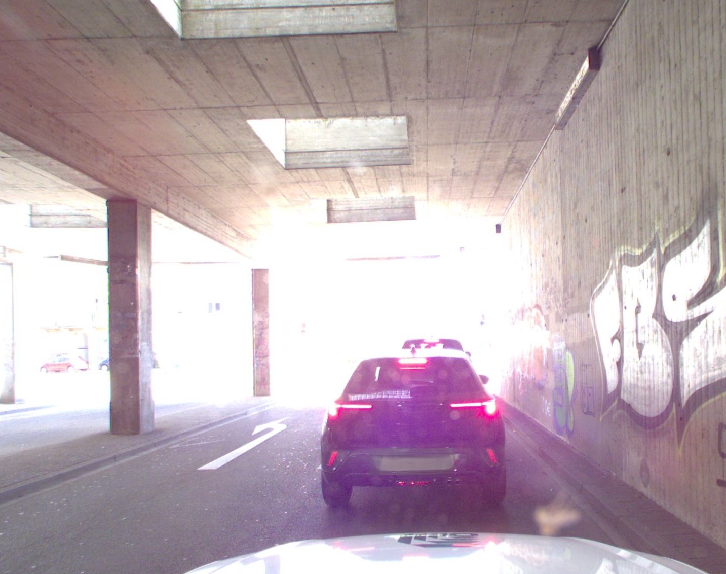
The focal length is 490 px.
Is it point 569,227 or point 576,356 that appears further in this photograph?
point 569,227

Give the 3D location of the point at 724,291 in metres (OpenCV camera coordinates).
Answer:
(2.50, 0.02, 3.08)

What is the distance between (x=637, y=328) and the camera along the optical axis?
14.6 feet

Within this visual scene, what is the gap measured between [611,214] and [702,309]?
2124 millimetres

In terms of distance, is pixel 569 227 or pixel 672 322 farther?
pixel 569 227

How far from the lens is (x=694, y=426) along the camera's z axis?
3382 mm

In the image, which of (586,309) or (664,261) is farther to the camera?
(586,309)

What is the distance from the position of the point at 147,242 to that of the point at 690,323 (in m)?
8.85

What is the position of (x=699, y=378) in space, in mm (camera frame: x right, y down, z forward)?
(2552, 665, 3332)

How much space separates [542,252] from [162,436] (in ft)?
23.9

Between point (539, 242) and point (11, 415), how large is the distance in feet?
48.9

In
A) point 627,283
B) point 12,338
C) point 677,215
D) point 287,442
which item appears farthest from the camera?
point 12,338

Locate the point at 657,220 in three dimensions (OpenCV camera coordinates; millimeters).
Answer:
(2644, -586, 4146)

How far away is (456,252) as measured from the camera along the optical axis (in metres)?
16.7

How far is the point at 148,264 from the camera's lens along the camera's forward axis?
380 inches

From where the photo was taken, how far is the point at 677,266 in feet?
12.3

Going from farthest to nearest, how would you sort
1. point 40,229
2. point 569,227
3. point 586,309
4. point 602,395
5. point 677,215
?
point 40,229 → point 569,227 → point 586,309 → point 602,395 → point 677,215

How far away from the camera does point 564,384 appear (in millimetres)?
6975

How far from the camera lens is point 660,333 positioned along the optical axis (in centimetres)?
401

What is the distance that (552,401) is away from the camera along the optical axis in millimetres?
7664

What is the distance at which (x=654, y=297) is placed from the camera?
4.12 metres

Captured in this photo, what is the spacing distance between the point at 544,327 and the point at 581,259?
229cm

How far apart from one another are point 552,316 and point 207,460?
5658mm
